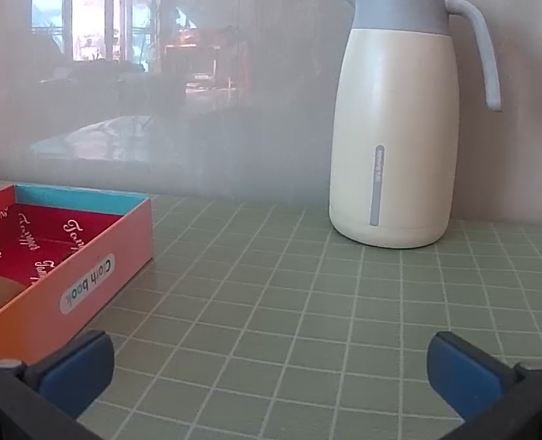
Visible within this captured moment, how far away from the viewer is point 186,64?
0.587 metres

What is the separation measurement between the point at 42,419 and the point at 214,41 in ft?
1.841

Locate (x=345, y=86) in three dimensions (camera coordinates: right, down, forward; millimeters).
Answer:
(70, -126, 449)

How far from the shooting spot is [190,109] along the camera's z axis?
0.604 metres

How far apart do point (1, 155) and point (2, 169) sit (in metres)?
0.024

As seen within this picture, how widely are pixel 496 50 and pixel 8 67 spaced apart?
2.230 feet

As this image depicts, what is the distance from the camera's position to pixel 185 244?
465mm

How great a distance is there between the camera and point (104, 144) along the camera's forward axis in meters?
0.653

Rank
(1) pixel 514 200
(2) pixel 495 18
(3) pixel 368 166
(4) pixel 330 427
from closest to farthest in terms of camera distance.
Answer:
(4) pixel 330 427 < (3) pixel 368 166 < (2) pixel 495 18 < (1) pixel 514 200

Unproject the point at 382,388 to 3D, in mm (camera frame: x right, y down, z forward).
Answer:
(65, 98, 270)

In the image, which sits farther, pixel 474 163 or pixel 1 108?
pixel 1 108

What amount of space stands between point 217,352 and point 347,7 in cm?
40.8

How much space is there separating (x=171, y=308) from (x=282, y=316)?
82mm

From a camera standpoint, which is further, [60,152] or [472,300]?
[60,152]

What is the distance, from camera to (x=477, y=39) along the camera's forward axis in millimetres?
398

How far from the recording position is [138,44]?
0.594m

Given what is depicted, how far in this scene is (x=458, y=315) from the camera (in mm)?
344

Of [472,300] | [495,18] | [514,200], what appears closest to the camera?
[472,300]

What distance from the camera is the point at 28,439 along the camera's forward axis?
0.206 ft

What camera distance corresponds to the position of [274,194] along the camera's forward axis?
611 mm

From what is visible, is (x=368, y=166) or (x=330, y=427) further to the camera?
(x=368, y=166)

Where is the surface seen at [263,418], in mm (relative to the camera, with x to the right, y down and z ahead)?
(-4, 106, 248)

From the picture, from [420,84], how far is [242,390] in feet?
0.978
